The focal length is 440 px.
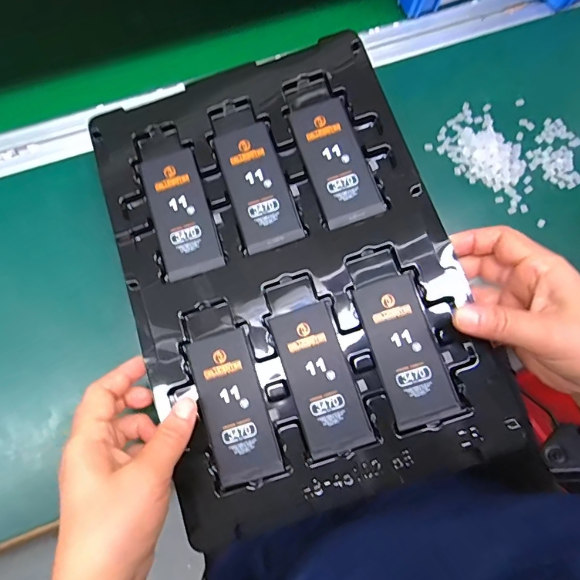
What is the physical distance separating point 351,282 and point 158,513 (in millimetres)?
187

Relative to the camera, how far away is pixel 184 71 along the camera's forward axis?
2.151ft

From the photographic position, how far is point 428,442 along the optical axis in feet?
0.940

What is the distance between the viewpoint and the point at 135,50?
0.626 m

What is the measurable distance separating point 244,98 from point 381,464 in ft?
0.941

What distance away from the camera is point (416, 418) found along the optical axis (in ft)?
0.959

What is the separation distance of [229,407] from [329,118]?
0.228m

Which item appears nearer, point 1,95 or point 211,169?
point 211,169

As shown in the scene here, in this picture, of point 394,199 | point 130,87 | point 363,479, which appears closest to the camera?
point 363,479

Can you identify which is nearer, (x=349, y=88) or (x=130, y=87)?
(x=349, y=88)

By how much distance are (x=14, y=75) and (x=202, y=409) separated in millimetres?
552

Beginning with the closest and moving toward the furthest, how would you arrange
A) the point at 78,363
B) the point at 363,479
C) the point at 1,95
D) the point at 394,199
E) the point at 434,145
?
1. the point at 363,479
2. the point at 394,199
3. the point at 78,363
4. the point at 434,145
5. the point at 1,95

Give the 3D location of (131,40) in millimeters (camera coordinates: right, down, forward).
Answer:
(-222, -348, 618)

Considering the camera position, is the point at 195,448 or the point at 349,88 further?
the point at 349,88

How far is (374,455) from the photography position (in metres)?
0.288

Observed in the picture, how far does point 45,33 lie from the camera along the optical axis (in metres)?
0.578

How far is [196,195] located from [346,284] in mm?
132

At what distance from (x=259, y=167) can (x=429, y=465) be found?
241mm

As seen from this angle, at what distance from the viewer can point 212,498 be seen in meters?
0.289

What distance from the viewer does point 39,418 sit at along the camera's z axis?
356 millimetres

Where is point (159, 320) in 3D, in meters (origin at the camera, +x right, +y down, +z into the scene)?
(-0.093, 0.022, 0.317)

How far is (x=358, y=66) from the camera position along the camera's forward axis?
0.349 meters

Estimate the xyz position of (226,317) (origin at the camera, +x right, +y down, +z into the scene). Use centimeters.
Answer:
(-4.5, 2.0, 31.6)
